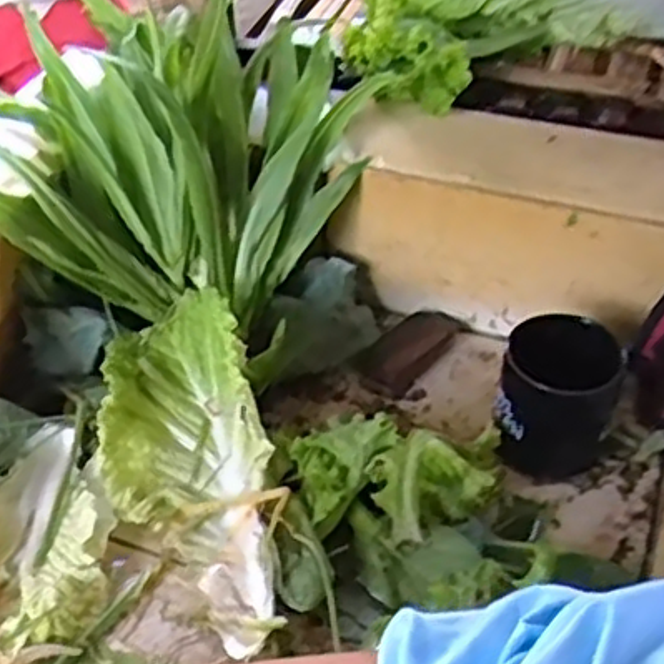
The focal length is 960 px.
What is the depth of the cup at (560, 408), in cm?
72.1
